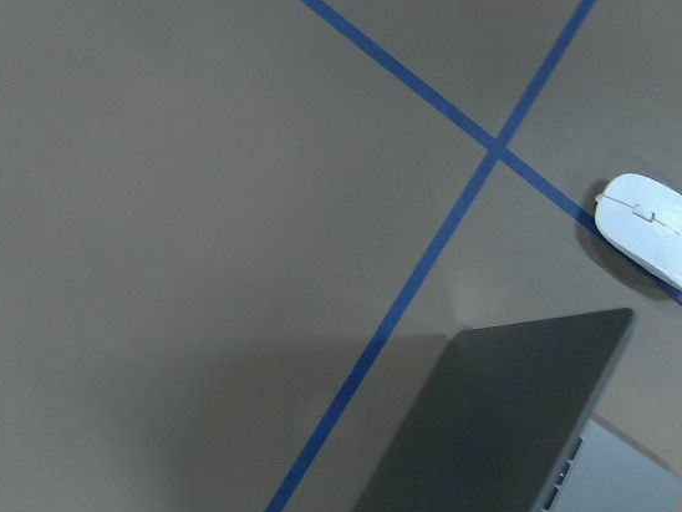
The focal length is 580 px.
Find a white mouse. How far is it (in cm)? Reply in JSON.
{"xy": [639, 212], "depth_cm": 40.5}
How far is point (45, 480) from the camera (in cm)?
33.0
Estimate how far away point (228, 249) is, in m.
0.36
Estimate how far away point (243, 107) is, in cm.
36.7
